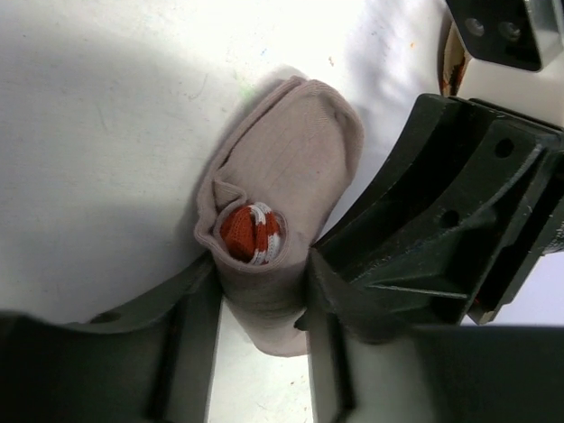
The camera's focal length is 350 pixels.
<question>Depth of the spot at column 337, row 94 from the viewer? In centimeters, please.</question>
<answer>17.1 cm</answer>
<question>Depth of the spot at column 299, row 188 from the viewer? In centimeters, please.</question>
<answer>16.8 cm</answer>
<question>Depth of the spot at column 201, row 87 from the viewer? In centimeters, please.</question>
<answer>12.7 cm</answer>
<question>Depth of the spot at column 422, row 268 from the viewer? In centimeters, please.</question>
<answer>16.1 cm</answer>
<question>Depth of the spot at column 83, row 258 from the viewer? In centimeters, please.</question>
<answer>10.9 cm</answer>
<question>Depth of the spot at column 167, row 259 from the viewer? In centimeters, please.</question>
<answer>13.4 cm</answer>
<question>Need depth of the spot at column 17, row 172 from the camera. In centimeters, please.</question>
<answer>9.0 cm</answer>
